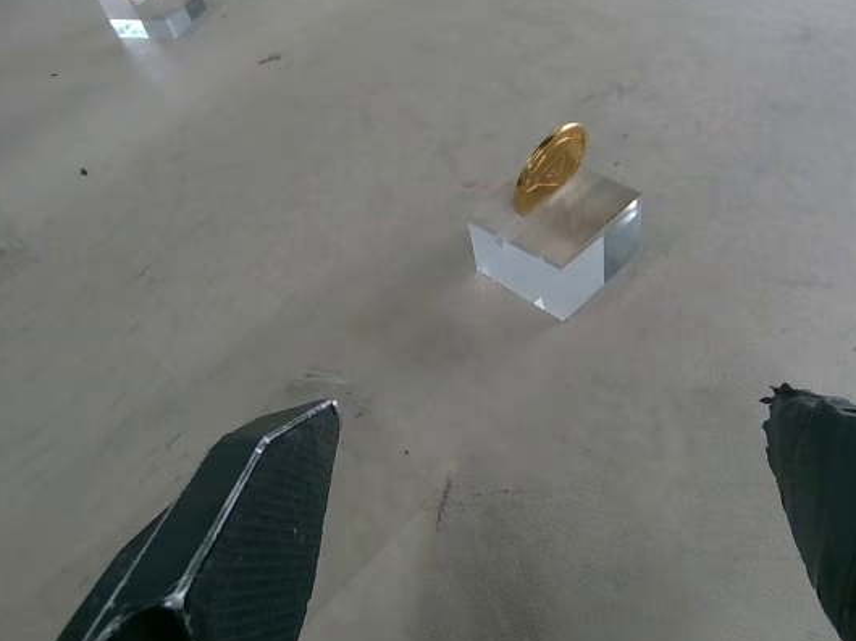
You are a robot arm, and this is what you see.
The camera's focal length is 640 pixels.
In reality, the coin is 1.1 centimetres wide.
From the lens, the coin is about 14.6 centimetres away.
